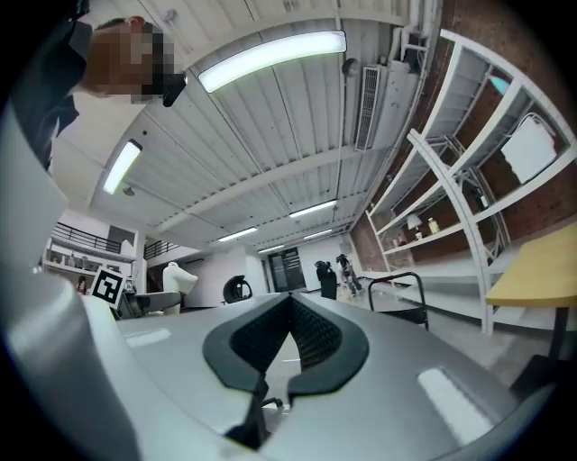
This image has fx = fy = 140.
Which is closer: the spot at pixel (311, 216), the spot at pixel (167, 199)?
The spot at pixel (167, 199).
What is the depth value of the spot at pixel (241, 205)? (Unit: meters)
Roughly 3.02 metres.
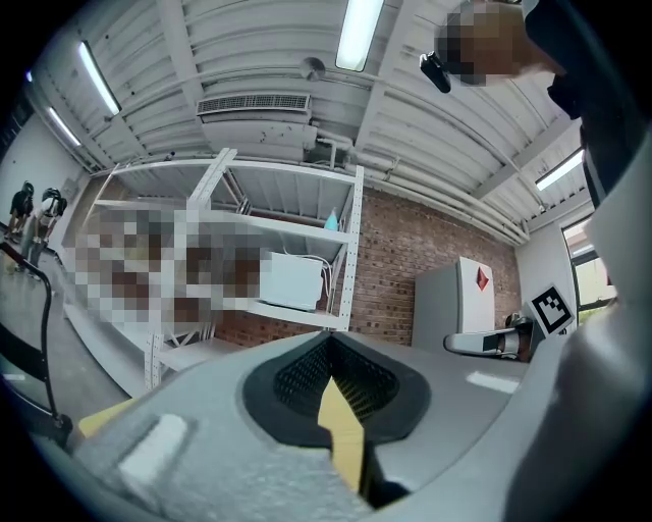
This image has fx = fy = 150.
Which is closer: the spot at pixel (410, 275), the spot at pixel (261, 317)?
The spot at pixel (261, 317).
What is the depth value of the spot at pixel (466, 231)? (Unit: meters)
Roughly 1.84 metres.
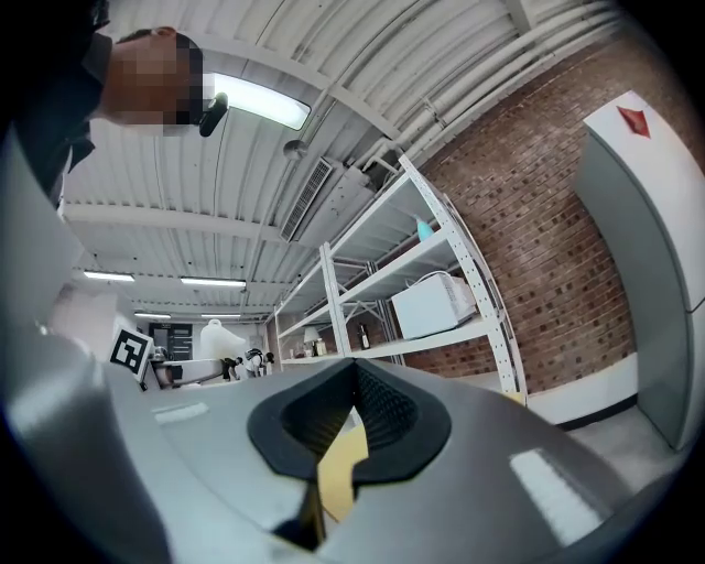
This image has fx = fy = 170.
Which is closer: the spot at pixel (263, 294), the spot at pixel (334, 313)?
The spot at pixel (334, 313).
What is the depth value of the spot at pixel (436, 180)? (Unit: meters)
Roughly 1.33 metres.
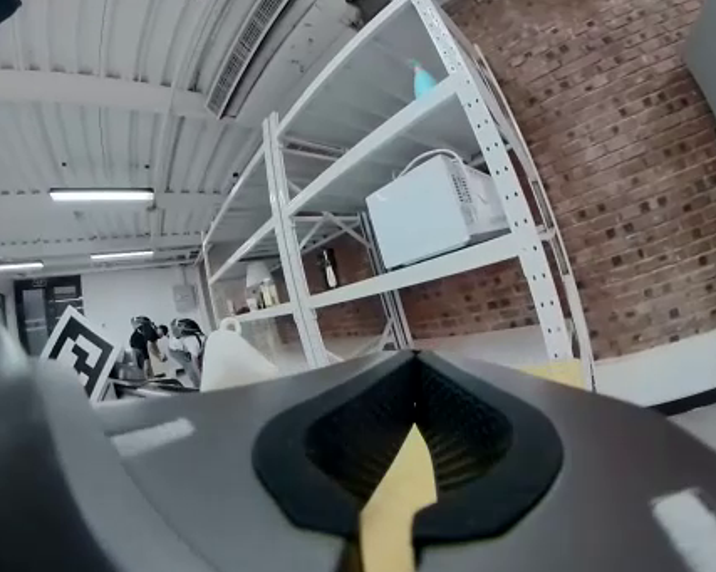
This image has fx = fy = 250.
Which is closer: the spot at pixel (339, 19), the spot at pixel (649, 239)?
The spot at pixel (649, 239).
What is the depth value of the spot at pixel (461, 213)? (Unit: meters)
Roughly 0.55 metres.
